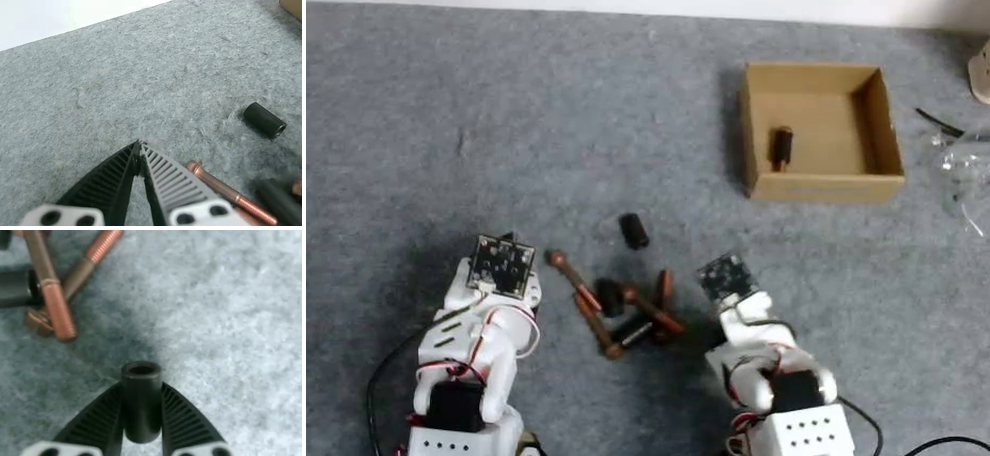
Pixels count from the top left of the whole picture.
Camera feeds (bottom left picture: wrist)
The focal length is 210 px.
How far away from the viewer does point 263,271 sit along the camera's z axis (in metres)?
0.13

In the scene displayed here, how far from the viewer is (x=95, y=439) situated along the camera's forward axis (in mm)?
81

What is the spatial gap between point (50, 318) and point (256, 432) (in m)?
0.13

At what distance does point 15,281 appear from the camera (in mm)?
102

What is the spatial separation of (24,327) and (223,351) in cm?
11.3

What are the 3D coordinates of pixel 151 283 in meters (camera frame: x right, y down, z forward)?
(-0.003, -0.035, 0.123)

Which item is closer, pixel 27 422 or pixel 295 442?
pixel 27 422

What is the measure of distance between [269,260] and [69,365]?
135mm

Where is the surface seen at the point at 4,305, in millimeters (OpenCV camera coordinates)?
(-75, -19, 104)

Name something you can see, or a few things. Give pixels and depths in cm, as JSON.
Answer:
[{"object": "black sleeve", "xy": [141, 411], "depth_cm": 10.0}]

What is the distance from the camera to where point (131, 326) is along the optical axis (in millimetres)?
122

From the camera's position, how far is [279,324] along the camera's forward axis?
0.13 meters

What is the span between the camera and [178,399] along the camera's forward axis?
10.3 cm

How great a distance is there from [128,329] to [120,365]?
0.02 metres

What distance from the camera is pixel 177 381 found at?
12.5 centimetres

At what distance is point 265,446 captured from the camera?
13.1cm
